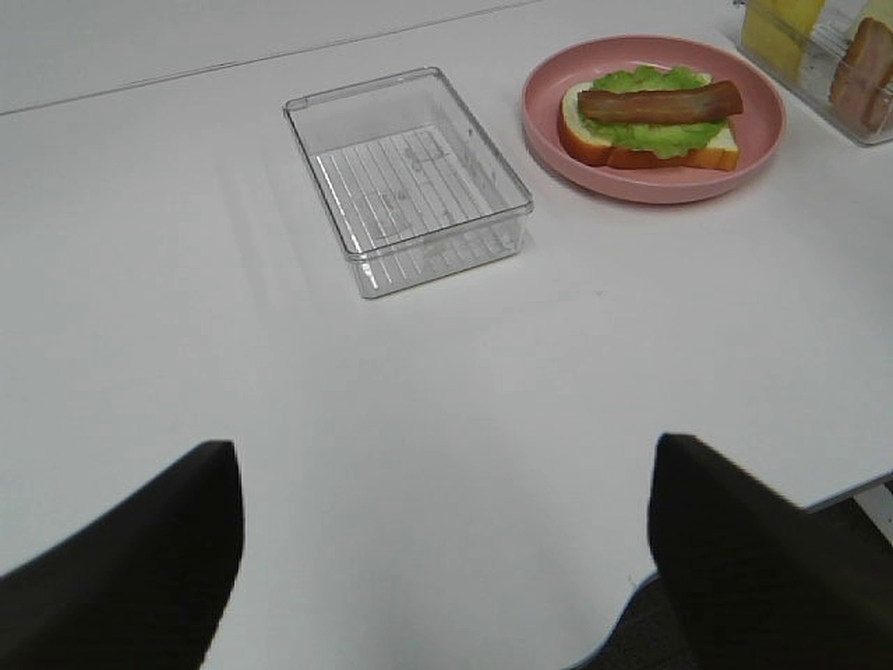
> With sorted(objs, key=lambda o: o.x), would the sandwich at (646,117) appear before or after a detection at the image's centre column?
after
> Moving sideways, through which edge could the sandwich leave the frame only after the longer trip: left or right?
left
